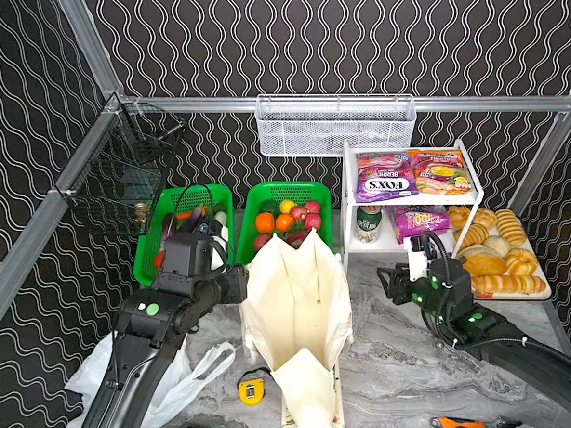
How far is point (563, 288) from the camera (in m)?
0.996
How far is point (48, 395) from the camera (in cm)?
71.7
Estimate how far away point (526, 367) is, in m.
0.524
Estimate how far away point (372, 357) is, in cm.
90.9
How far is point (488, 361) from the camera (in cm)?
58.6
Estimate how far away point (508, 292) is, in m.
1.018
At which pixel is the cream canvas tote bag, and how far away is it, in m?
(295, 306), 0.989 m
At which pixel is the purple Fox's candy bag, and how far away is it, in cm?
(378, 175), 79.4 cm
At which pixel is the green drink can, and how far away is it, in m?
(368, 218), 0.863 m
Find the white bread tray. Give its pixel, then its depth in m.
(498, 259), 1.043 m
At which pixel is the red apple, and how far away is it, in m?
(312, 220), 1.126 m
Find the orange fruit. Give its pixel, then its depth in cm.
(265, 223), 112.8 cm
